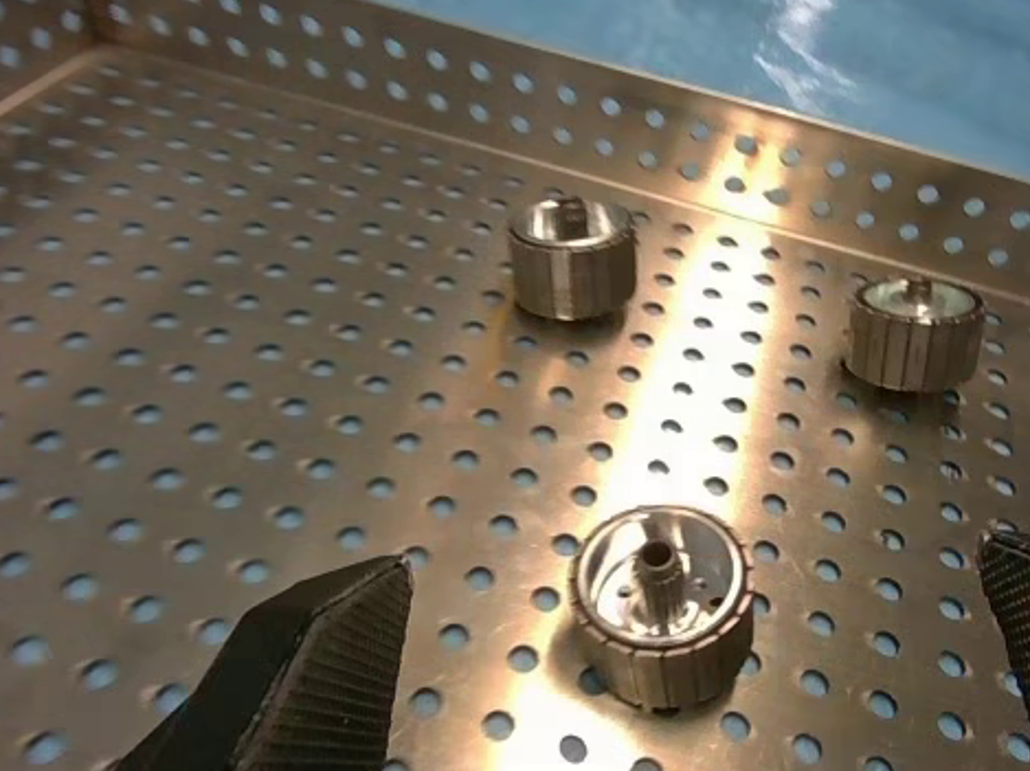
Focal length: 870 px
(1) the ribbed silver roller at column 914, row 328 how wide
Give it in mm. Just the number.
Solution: 34
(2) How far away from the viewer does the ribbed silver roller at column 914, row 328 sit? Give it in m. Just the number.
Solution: 0.219
